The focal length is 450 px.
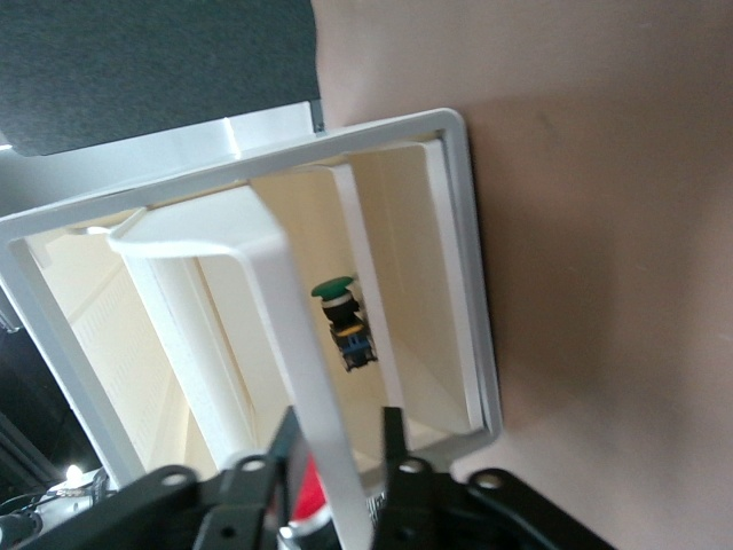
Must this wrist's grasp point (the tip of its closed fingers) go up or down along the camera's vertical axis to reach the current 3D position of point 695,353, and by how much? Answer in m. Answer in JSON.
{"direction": "up", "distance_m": 0.032}

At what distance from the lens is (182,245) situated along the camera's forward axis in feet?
0.49

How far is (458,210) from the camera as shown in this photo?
0.32 m

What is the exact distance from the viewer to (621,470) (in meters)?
0.25

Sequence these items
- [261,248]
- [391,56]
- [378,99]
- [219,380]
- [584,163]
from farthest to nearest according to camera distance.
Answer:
1. [378,99]
2. [391,56]
3. [219,380]
4. [584,163]
5. [261,248]

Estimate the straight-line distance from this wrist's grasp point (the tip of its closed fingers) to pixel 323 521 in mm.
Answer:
64

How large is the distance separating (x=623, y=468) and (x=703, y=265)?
0.441ft

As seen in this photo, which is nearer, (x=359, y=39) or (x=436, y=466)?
(x=436, y=466)

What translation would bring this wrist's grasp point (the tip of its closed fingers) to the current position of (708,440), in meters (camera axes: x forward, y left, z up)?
(0.022, -0.153, -0.006)

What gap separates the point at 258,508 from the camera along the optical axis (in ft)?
0.31

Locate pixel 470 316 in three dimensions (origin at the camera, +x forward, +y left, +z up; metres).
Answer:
(0.348, -0.078, -0.029)

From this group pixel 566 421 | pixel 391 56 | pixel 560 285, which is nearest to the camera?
pixel 560 285

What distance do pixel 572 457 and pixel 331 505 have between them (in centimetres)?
20.0

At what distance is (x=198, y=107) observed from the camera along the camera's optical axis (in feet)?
2.33

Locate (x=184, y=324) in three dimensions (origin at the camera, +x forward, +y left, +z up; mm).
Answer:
(295, 123, -30)

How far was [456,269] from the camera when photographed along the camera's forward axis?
0.34 meters

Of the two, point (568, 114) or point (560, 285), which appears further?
point (560, 285)

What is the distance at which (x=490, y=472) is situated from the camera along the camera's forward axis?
0.11 meters

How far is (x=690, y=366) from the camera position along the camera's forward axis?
0.18m

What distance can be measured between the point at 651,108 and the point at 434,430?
0.31 m

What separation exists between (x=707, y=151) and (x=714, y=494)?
146 mm

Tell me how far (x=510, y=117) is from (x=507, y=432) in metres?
0.26

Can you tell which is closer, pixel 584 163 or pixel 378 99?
pixel 584 163

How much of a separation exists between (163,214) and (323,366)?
0.14 m

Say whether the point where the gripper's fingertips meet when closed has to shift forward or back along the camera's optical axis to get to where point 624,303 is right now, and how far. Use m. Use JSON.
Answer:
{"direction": "forward", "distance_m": 0.046}

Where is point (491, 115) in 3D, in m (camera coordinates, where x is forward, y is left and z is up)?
(0.272, -0.075, 0.101)

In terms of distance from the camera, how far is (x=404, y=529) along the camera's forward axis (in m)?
0.09
